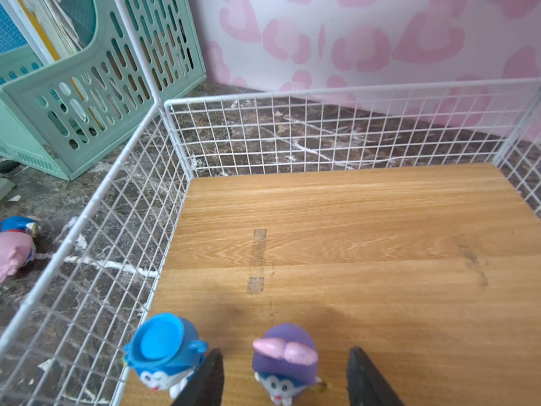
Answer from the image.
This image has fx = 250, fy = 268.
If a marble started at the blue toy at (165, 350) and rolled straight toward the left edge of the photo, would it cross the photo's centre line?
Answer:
No.
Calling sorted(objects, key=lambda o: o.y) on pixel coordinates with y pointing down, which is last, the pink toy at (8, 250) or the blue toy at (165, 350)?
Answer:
The blue toy.
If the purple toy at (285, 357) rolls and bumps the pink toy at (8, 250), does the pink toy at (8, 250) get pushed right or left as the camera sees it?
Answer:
Left.
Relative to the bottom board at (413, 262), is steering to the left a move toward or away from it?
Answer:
Away from.
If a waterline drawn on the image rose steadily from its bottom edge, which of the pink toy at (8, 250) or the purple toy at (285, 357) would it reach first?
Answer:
The purple toy.
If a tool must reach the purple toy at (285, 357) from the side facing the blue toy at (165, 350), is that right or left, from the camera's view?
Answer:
Left.
